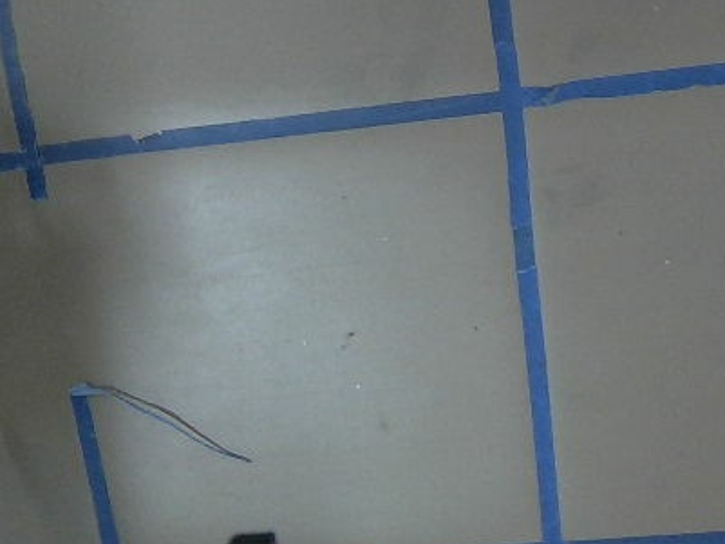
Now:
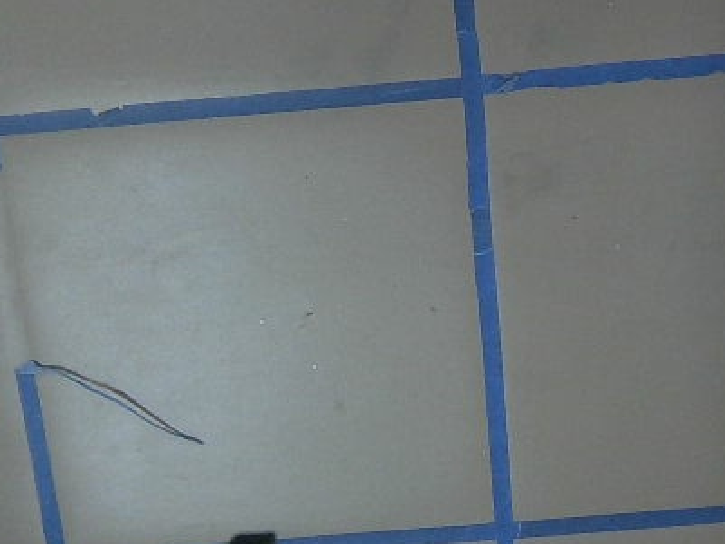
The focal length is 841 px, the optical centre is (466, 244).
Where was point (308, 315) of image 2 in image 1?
[350, 335]
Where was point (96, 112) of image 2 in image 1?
[136, 139]
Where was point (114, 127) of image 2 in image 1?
[154, 151]
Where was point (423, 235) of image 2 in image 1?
[465, 254]
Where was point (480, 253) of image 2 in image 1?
[523, 271]
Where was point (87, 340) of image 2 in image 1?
[136, 361]
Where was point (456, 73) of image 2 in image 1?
[494, 86]
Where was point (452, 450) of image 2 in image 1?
[500, 470]
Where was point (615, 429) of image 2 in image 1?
[668, 449]
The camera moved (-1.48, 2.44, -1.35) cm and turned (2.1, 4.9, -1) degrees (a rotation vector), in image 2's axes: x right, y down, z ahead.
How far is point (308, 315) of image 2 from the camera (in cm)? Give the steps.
Match in image 1: (350, 335)
Lens distortion: small
Without the rotation = (350, 335) rotated by (-2.1, -4.9, 1) degrees = (273, 365)
Parallax in y = 365 - 315 = 50 px
Pixels from centre = 365 - 244 = 121 px
Depth = (focal length * move down - pixels from centre * move ahead) / parallax = (841 * 2.44 - 121 * (-1.35)) / 50 = (2052.04 - (-163.35)) / 50 = 2215.39 / 50 = 44.3 cm
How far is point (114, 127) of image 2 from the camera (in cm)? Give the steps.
Match in image 1: (154, 151)
Lens distortion: small
Without the rotation = (154, 151) rotated by (-2.1, -4.9, 1) degrees = (72, 173)
Parallax in y = 173 - 127 = 46 px
Pixels from centre = 173 - 244 = -71 px
Depth = (focal length * move down - pixels from centre * move ahead) / parallax = (841 * 2.44 - (-71) * (-1.35)) / 46 = (2052.04 - 95.85) / 46 = 1956.19 / 46 = 42.5 cm
